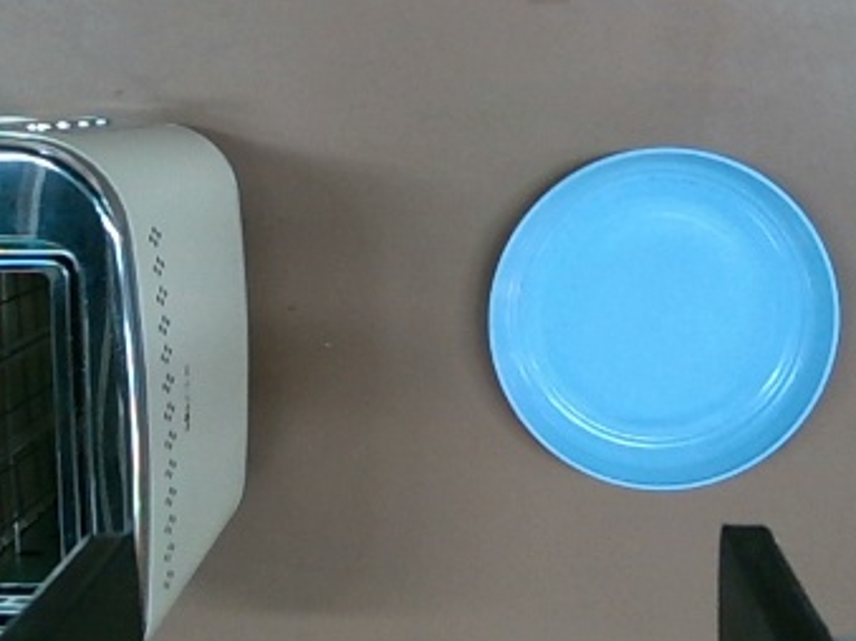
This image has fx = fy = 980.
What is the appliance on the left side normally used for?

Toasting bread

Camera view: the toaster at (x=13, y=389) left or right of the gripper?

Left.

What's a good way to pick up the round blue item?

Grip it by its raised rim and keep it level as you lift.

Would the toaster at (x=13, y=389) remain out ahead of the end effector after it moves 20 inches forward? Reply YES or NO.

NO.

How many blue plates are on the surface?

There is one blue plate.

